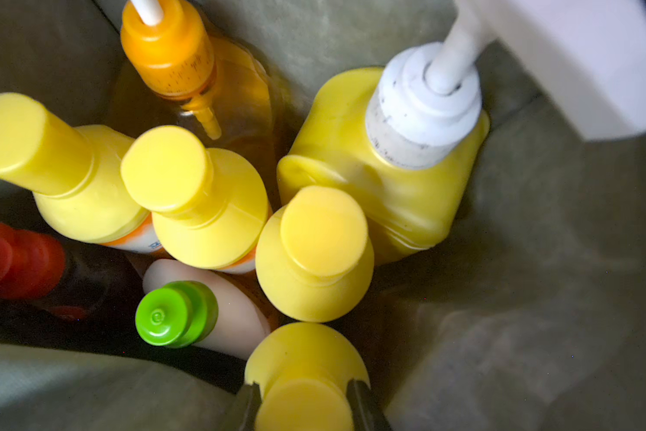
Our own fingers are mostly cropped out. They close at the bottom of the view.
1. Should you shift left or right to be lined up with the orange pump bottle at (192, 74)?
left
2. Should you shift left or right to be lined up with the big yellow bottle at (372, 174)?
right
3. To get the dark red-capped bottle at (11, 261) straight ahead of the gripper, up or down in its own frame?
up
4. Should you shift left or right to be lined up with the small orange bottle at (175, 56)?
left
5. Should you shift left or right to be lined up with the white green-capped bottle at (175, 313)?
left
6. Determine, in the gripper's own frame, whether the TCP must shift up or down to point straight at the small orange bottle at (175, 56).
up
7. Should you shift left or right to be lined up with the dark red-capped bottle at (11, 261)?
left
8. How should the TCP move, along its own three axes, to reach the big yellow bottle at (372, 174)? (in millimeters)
right by 28 mm, up by 54 mm, forward by 61 mm
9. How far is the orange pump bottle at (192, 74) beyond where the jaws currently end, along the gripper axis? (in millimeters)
around 94 mm
